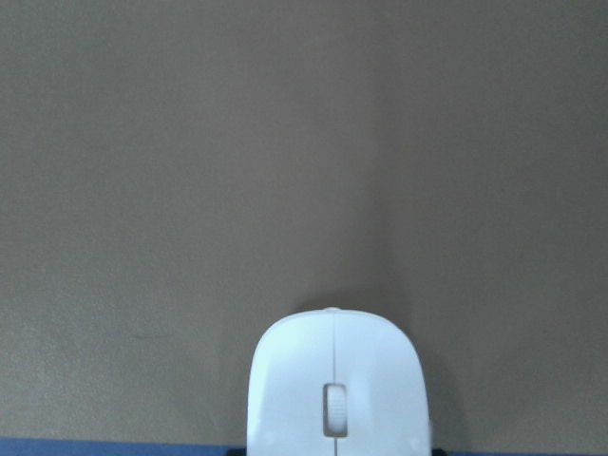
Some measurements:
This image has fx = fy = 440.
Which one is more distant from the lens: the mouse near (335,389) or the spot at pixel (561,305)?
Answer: spot at pixel (561,305)
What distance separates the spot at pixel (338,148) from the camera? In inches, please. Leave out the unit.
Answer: 5.9
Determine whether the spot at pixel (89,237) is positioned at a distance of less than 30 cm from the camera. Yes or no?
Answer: yes
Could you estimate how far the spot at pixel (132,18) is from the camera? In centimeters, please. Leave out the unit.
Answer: 15.1
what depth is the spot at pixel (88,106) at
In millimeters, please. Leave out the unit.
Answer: 155
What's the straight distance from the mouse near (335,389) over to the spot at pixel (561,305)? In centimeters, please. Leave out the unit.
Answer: 8.5
